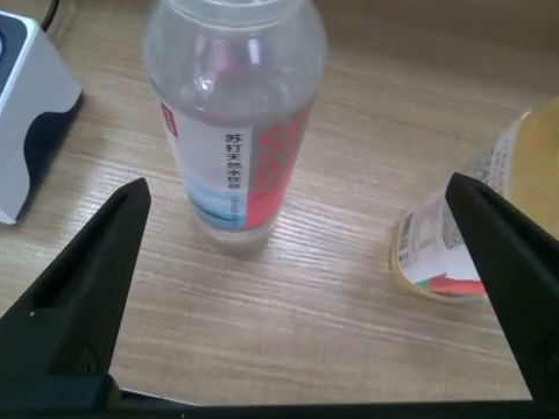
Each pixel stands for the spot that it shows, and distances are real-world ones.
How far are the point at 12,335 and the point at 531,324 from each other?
0.110 m

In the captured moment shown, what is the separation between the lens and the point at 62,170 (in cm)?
25.5

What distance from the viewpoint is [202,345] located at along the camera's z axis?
228mm

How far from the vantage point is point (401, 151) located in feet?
0.941

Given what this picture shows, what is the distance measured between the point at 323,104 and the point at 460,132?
11.2 centimetres

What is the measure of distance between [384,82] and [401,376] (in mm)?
216

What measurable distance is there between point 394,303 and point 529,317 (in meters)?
0.166

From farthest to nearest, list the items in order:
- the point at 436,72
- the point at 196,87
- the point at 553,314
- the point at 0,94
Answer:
the point at 436,72 > the point at 0,94 > the point at 196,87 > the point at 553,314

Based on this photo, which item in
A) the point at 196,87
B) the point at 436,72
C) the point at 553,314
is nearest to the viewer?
the point at 553,314

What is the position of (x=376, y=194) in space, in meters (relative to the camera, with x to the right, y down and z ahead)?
(0.069, -0.010, 0.273)

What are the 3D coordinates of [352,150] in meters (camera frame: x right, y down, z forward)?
(0.053, -0.043, 0.279)

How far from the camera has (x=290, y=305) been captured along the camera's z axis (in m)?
0.242

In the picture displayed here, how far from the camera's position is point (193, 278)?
24.1 cm

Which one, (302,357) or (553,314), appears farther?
(302,357)

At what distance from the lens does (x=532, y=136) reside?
149 millimetres

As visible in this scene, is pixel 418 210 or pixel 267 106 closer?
pixel 267 106

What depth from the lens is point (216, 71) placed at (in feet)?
0.361

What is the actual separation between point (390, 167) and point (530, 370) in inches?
8.04

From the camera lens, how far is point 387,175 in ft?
0.916

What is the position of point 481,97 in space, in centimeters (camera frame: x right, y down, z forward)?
(16.6, -9.2, 31.5)

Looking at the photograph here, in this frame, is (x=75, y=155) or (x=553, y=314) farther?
(x=75, y=155)

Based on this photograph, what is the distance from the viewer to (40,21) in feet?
0.946

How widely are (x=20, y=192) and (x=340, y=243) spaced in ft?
0.690
